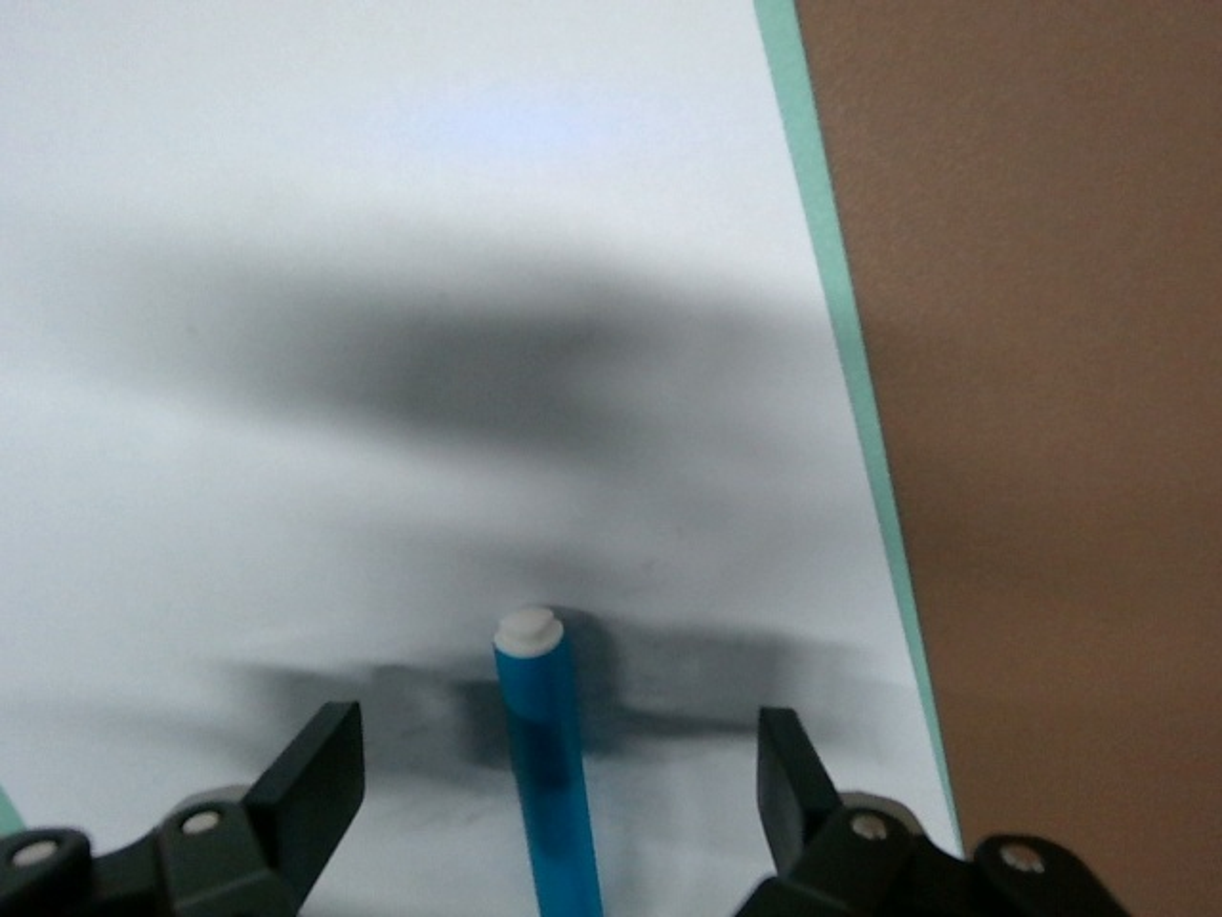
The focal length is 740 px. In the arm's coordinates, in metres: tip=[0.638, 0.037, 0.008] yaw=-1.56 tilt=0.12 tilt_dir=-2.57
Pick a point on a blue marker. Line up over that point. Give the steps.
Blue marker: pixel (545, 767)
Going straight down, the gripper lands at: (567, 731)
Error right in the image: about -0.005 m
Error up in the image: about -0.007 m
Image right, in the arm's axes = (cos(yaw), sin(yaw)) = (cos(-1.56), sin(-1.56)) = (0.011, -1.000)
Image up, in the arm's axes = (-sin(yaw), cos(yaw)) = (1.000, 0.011)
Move = error right * image right + error up * image up = -0.005 * (0.011, -1.000) + (-0.007) * (1.000, 0.011) = (-0.007, 0.005) m
Target = tip + move = (0.638, 0.037) + (-0.007, 0.005) = (0.631, 0.042) m
Length of the move = sqrt((-0.007)^2 + 0.005^2) = 0.009 m
Lined up before the move (within 0.02 m)? 0.009 < 0.02, so yes
